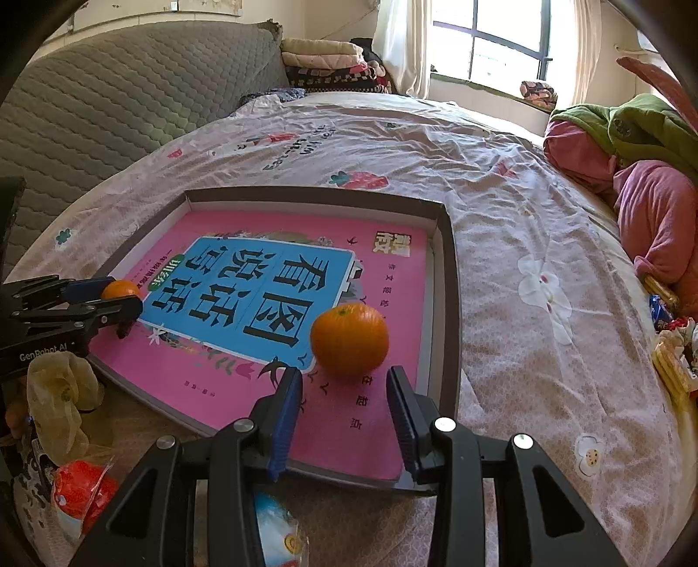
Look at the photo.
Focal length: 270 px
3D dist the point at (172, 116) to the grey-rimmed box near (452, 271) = 106.2 cm
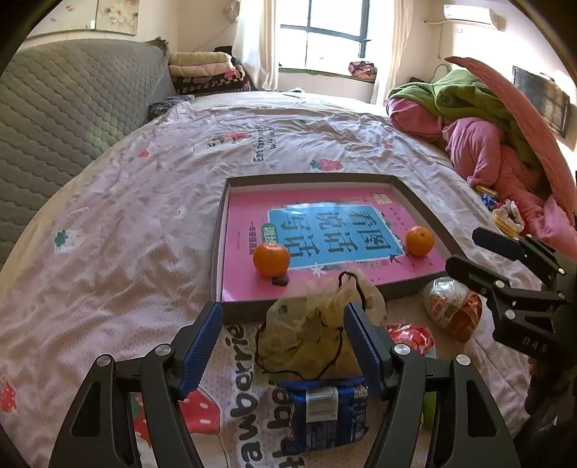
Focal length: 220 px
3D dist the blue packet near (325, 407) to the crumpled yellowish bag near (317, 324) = 6.4 cm
